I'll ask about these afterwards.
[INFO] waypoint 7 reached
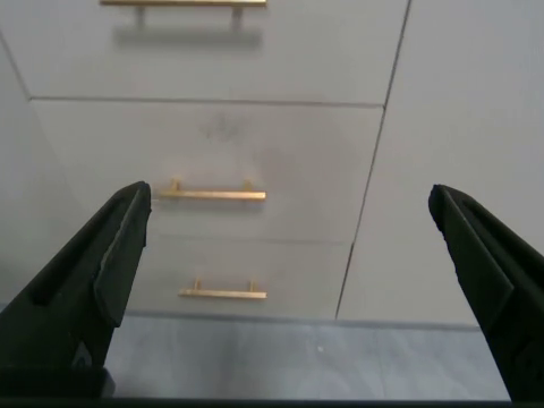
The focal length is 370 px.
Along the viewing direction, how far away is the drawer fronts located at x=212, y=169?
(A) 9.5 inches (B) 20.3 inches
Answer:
(B) 20.3 inches
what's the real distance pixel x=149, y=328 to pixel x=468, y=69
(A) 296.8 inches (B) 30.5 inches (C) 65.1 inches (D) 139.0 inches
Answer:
(B) 30.5 inches
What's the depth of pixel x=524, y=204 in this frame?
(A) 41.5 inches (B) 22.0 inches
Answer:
(B) 22.0 inches
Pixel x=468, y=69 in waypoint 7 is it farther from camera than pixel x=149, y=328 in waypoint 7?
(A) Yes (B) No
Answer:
(B) No
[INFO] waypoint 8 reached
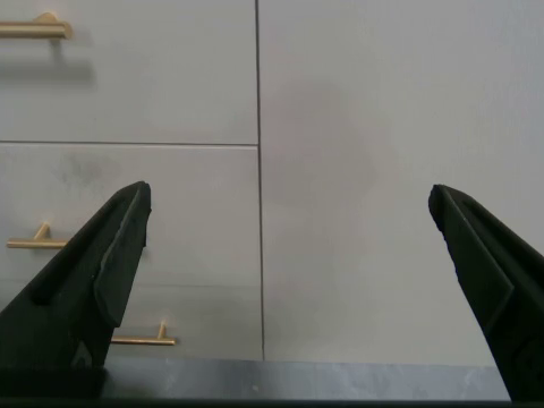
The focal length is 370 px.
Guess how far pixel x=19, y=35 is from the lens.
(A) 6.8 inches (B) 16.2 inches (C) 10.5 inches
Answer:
(C) 10.5 inches
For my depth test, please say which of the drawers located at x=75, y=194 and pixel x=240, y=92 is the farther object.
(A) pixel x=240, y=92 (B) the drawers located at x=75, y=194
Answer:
(B) the drawers located at x=75, y=194
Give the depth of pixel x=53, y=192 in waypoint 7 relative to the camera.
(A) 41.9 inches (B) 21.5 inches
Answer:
(B) 21.5 inches
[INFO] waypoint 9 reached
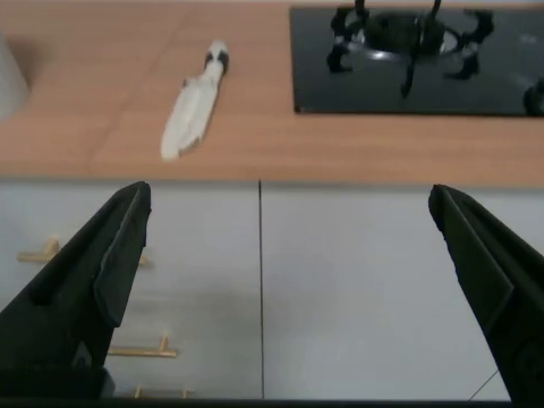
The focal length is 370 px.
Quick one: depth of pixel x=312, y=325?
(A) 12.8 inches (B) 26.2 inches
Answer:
(B) 26.2 inches
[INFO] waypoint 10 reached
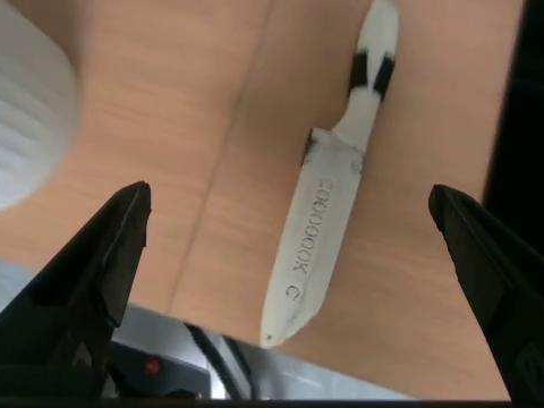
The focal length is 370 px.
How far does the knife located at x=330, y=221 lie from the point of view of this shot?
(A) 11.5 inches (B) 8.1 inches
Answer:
(A) 11.5 inches
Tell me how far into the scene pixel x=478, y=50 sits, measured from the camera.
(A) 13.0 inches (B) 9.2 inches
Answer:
(A) 13.0 inches
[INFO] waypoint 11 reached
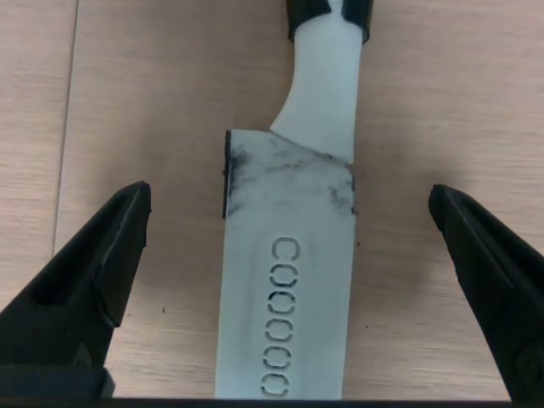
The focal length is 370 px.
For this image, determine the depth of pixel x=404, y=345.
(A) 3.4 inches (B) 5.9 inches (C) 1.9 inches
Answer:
(B) 5.9 inches
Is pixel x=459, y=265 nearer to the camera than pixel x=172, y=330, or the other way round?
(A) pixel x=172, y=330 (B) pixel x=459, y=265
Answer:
(B) pixel x=459, y=265
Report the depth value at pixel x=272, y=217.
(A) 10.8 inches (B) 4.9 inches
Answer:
(B) 4.9 inches
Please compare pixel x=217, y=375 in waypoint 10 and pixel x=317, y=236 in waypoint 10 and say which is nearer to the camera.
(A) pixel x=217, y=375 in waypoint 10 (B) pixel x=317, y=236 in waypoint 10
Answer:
(B) pixel x=317, y=236 in waypoint 10
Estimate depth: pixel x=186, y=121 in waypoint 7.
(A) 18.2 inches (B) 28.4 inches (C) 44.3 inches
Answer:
(A) 18.2 inches
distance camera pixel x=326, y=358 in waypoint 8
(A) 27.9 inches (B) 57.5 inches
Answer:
(A) 27.9 inches
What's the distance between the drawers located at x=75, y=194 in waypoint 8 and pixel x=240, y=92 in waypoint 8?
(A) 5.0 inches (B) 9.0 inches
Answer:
(B) 9.0 inches
